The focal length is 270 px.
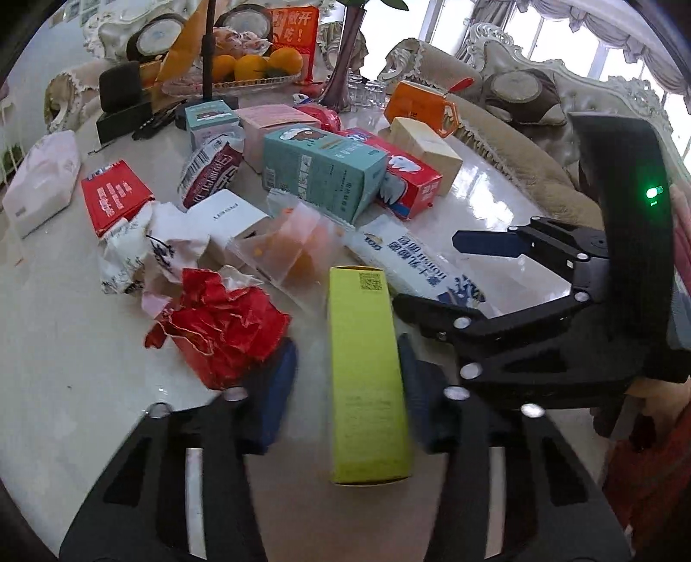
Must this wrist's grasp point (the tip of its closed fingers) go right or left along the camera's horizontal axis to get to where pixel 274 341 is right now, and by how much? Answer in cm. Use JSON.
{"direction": "left", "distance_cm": 2.9}

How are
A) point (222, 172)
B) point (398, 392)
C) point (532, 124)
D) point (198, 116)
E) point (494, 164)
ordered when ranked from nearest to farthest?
1. point (398, 392)
2. point (222, 172)
3. point (198, 116)
4. point (494, 164)
5. point (532, 124)

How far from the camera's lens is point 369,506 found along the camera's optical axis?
0.084 meters

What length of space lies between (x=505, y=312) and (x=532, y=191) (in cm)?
69.9

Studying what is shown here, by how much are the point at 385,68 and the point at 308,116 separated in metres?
1.377

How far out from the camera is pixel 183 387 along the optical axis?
0.102 m

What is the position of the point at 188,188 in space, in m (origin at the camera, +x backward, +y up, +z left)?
(-0.153, 0.063, 0.108)

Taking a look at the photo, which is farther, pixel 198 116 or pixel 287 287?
pixel 198 116

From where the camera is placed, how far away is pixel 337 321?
4.24 inches

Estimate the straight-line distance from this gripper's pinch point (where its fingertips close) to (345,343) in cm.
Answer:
3.0

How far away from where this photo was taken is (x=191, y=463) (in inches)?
3.18

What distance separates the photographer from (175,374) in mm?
105

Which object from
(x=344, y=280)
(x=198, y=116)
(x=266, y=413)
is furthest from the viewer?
(x=198, y=116)

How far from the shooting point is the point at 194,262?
0.113 m

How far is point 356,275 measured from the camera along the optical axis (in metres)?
0.125

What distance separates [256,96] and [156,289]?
43.5 centimetres

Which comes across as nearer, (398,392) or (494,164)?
(398,392)

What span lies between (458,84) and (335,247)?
1.133 feet

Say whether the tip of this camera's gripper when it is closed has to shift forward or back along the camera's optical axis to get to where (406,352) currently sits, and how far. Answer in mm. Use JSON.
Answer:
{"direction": "back", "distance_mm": 28}

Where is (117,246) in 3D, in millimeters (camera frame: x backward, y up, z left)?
(-89, 16, 105)

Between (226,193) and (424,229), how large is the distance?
154mm

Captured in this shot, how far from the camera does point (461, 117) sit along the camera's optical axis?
0.776 meters

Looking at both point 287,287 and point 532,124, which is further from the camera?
point 532,124

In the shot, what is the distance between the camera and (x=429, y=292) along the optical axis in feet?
0.461

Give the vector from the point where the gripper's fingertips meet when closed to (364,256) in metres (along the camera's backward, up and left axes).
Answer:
(-0.027, 0.049, -0.012)

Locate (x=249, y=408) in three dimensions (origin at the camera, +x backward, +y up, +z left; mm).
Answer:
(-72, -40, 30)
